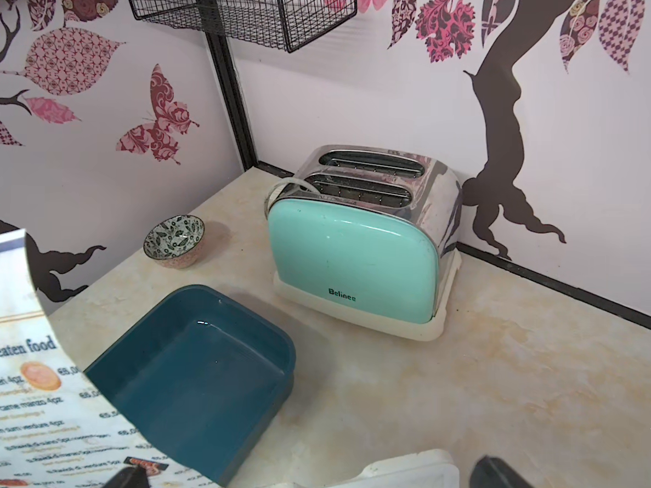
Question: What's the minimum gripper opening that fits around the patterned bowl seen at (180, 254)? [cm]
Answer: 10.2 cm

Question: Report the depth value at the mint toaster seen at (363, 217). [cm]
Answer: 44.9 cm

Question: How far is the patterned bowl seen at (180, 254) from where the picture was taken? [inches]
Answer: 28.7 in

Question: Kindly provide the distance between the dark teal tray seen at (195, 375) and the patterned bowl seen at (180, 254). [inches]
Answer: 10.4 in

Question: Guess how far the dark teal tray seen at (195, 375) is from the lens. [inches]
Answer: 21.8 in

